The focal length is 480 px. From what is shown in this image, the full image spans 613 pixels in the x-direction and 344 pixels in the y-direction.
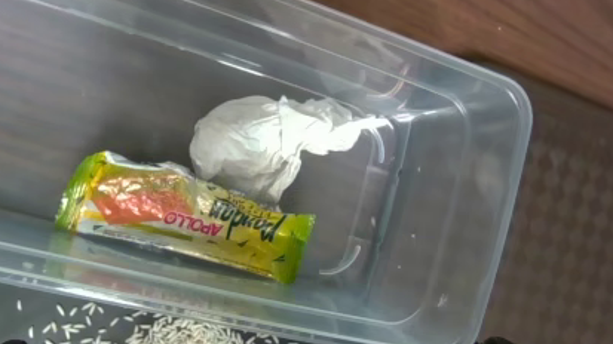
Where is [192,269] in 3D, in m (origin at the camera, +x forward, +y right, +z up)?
(0.268, -0.066, -0.056)

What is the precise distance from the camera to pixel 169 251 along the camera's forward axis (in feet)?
0.860

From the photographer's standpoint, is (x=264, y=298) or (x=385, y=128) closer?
(x=264, y=298)

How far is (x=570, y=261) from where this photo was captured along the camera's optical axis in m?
0.378

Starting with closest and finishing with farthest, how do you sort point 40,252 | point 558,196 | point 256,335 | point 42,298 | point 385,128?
point 40,252, point 42,298, point 256,335, point 385,128, point 558,196

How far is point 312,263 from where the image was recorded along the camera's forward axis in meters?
0.305

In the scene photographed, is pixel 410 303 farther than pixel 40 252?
Yes

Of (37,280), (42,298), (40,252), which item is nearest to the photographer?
(37,280)

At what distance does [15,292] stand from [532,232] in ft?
1.132

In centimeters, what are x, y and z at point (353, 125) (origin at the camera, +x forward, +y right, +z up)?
(27.8, 2.6, 2.6)

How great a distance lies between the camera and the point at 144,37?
0.891ft

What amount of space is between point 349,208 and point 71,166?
17.0 centimetres

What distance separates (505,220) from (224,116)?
0.146m

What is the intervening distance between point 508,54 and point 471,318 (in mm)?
213

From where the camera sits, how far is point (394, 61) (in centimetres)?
23.0

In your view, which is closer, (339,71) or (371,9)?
(339,71)

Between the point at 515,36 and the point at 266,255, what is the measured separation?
0.238 meters

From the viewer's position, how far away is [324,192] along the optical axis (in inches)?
12.13

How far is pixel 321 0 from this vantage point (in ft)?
1.026

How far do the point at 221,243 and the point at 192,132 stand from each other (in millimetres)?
69

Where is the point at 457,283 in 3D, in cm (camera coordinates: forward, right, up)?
(23.6, 7.1, -5.4)

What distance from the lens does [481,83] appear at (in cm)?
23.0

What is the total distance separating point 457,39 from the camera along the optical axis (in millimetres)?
346
